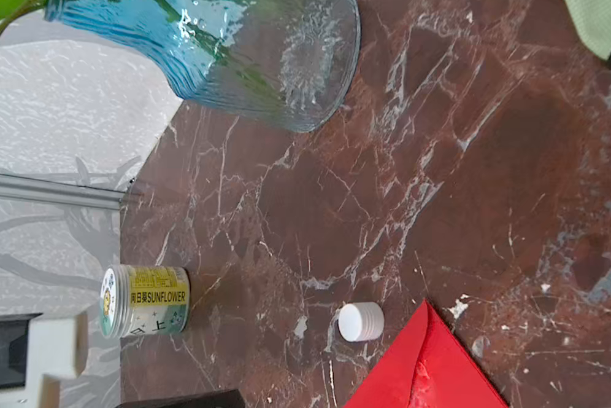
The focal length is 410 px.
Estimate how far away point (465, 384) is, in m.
0.232
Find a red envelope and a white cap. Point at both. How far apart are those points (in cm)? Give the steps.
Red envelope: at (426, 397), depth: about 25.0 cm
White cap: at (361, 317), depth: about 27.3 cm
Difference across the image: about 5.5 cm
Depth difference = 27.3 - 25.0 = 2.3 cm
Total distance = sqrt(difference across the image^2 + depth difference^2) = sqrt(5.5^2 + 2.3^2) = 6.0 cm
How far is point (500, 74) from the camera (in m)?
0.238
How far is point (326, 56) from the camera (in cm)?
31.4
